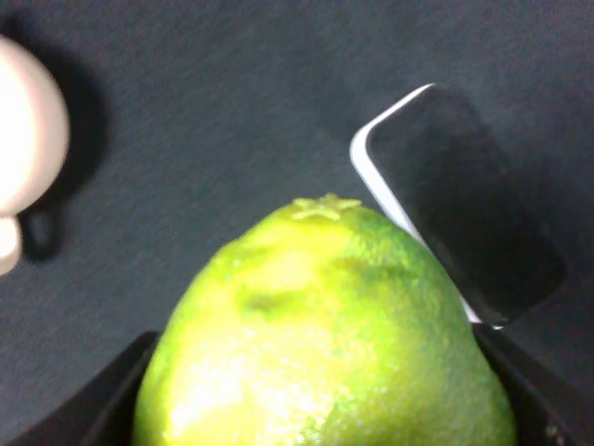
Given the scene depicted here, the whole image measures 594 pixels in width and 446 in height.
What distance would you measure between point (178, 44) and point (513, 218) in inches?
7.72

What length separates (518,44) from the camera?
1.024ft

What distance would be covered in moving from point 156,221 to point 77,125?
0.06 metres

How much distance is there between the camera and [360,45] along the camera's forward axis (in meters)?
0.31

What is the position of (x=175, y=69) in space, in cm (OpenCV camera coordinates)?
(-6.4, -8.0, 30.1)

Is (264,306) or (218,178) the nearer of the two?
(264,306)

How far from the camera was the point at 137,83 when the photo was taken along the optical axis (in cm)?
30.0

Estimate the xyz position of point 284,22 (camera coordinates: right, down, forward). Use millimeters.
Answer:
(-6, -106, 304)

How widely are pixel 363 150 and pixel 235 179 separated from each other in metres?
0.07

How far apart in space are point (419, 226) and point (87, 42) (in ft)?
0.64

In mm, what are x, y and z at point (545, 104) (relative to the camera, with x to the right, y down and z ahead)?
(137, -64, 314)

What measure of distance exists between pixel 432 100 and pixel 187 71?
0.13 metres

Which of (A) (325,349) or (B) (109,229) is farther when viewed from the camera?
(B) (109,229)

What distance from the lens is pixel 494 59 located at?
311 mm

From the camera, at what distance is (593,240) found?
1.040 feet

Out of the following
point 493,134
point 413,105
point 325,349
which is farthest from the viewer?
point 493,134

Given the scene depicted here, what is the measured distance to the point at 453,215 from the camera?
0.29 metres

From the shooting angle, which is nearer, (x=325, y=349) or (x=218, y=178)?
(x=325, y=349)

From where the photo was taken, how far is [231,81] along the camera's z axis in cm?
30.3

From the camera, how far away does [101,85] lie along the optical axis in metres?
0.30

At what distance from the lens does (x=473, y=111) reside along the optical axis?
1.008ft

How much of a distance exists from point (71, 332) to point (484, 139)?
23.8cm

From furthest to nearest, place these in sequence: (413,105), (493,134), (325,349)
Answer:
(493,134), (413,105), (325,349)
